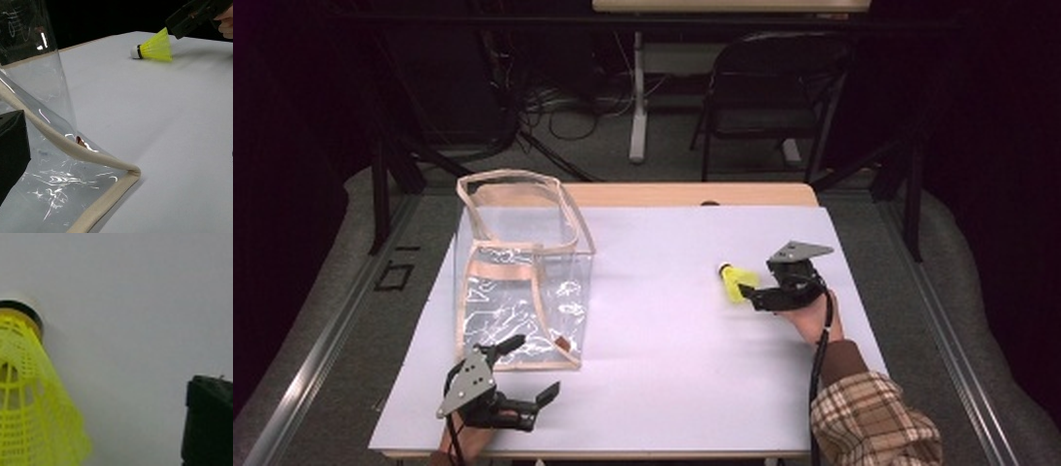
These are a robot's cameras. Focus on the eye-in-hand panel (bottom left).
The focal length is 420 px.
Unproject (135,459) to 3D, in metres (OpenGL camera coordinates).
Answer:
(0.007, -0.041, -0.163)

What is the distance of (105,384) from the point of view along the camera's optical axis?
0.589ft

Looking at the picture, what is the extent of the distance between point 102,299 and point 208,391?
0.121 m

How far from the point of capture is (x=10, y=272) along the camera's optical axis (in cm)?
20.5

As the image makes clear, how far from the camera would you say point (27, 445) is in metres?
0.148

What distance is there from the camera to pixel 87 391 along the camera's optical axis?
0.175m

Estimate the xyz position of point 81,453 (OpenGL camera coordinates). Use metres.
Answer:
(-0.013, -0.039, -0.156)

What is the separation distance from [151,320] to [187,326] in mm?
17

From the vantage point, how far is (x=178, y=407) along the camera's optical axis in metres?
0.182

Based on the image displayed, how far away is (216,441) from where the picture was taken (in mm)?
94

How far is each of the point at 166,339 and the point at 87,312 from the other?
3.8cm

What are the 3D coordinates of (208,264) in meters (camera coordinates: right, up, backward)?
(0.046, 0.044, -0.243)

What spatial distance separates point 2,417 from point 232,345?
0.368 feet

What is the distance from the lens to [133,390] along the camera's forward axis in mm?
182

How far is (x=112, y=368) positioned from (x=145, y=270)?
6.7 cm

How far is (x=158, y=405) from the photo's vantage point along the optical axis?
0.180 meters

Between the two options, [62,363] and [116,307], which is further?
[116,307]

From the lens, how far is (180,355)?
20.0 cm
